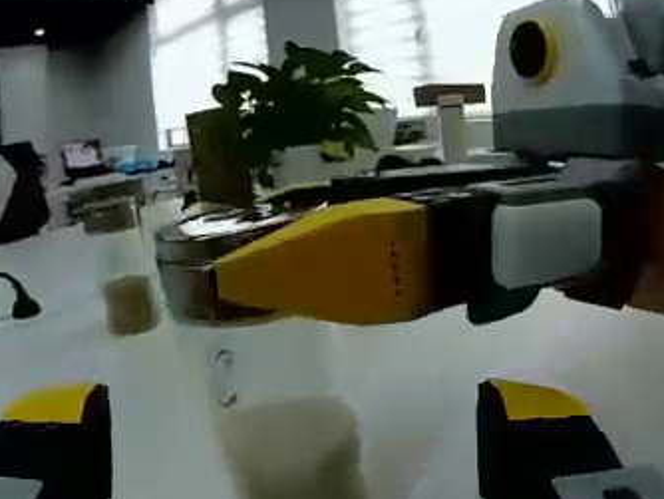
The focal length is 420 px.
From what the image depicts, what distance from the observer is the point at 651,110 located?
0.354 ft

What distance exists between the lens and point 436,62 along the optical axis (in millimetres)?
2208

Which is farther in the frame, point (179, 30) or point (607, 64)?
point (179, 30)

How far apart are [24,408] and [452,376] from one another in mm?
240

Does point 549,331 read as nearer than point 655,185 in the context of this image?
No

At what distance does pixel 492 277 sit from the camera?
0.321ft

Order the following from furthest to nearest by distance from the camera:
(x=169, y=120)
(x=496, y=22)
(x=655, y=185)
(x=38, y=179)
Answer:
(x=169, y=120) → (x=496, y=22) → (x=38, y=179) → (x=655, y=185)

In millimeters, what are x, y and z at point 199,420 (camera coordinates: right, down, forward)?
(-79, 107, 233)

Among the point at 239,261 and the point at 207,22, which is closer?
the point at 239,261

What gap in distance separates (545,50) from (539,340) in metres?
0.219

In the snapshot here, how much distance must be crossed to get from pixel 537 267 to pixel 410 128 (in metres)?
1.888

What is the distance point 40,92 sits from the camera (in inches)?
150.48

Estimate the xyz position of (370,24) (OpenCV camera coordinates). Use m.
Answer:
(0.267, -1.398, 2.348)

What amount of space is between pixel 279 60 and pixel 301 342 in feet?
9.887

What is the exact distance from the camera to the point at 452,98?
3.280ft

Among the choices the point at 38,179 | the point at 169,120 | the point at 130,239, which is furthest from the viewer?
the point at 169,120

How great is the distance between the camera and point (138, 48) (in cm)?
379.2

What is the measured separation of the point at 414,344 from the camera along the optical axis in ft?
0.999

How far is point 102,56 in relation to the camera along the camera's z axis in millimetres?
4233

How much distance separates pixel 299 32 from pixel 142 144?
2470 mm

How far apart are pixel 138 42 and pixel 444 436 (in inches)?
187.15

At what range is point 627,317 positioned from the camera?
277 millimetres

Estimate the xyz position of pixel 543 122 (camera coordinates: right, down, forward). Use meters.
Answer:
(0.083, -0.046, 0.141)
